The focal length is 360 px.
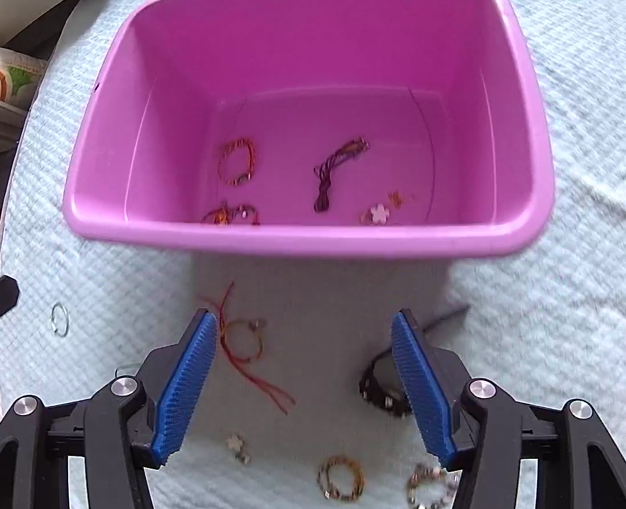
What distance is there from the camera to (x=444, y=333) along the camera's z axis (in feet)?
1.113

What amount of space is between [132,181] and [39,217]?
1.161ft

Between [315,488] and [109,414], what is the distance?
1.181 feet

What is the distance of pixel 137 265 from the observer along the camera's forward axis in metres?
0.429

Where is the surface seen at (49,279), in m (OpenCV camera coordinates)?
(-0.432, 0.046, 0.468)

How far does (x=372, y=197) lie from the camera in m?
0.376

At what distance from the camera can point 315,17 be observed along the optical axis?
291 millimetres

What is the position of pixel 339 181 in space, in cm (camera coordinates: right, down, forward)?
(2.9, -8.0, 38.6)

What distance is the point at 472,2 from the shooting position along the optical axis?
0.729ft

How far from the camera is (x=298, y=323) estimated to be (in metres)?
0.374

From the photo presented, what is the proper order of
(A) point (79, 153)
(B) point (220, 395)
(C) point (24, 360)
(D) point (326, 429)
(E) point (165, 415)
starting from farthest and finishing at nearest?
(C) point (24, 360) → (B) point (220, 395) → (D) point (326, 429) → (A) point (79, 153) → (E) point (165, 415)

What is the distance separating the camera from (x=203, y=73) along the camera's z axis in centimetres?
37.4

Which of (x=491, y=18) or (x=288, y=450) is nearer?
(x=491, y=18)

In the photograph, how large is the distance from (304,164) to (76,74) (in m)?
0.548

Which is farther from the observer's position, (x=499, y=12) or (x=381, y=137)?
(x=381, y=137)

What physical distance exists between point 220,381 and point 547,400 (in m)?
0.370

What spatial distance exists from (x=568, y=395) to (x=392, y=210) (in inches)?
11.62

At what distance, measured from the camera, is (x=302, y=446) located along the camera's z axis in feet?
1.153

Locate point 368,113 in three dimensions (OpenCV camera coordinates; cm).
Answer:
(6.6, -16.4, 39.0)

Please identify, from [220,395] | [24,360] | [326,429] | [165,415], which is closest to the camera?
[165,415]

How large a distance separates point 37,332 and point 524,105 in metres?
0.699

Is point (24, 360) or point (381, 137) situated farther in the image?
point (24, 360)

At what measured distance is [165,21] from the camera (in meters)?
0.285
